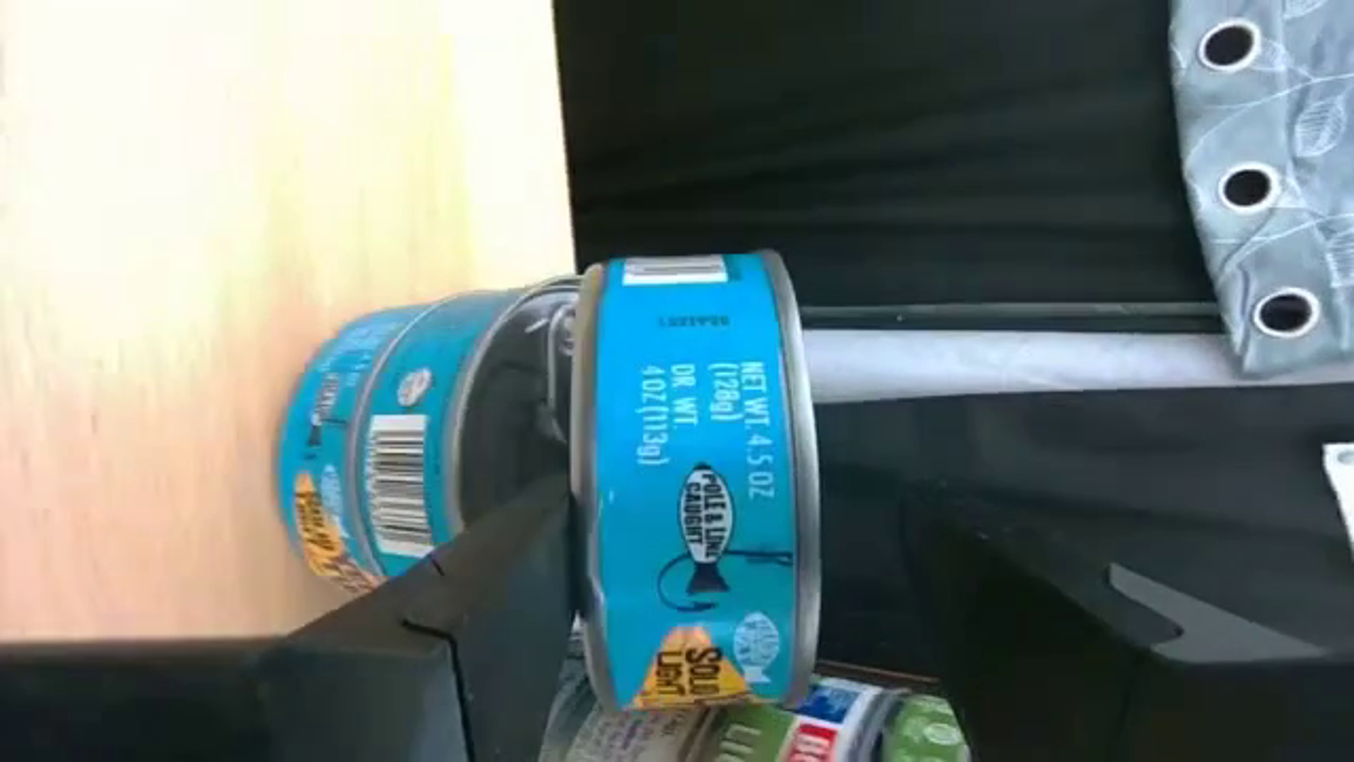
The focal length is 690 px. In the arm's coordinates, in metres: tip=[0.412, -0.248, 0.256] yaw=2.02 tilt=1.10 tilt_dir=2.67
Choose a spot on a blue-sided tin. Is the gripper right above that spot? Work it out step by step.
Blue-sided tin: at (692, 464)
Spot straight below the gripper: (335, 506)
Offset right in the picture ≈ -0.020 m (measured parallel to the ground, though from here the point appears right of the landing spot)
Offset up in the picture ≈ 0.004 m
Picture right, in the arm's axes = (cos(yaw), sin(yaw)) = (cos(2.02), sin(2.02)) = (-0.434, 0.901)
Picture up, in the arm's axes = (-sin(yaw), cos(yaw)) = (-0.901, -0.434)
Move = offset right * picture right + offset up * picture up = -0.020 * (-0.434, 0.901) + 0.004 * (-0.901, -0.434) = (0.005, -0.020) m
Target = tip + move = (0.412, -0.248) + (0.005, -0.020) = (0.417, -0.268) m
Distance to move = sqrt(0.005^2 + (-0.020)^2) = 0.021 m
Lined up (within 0.02 m)? 0.021 >= 0.02, so no
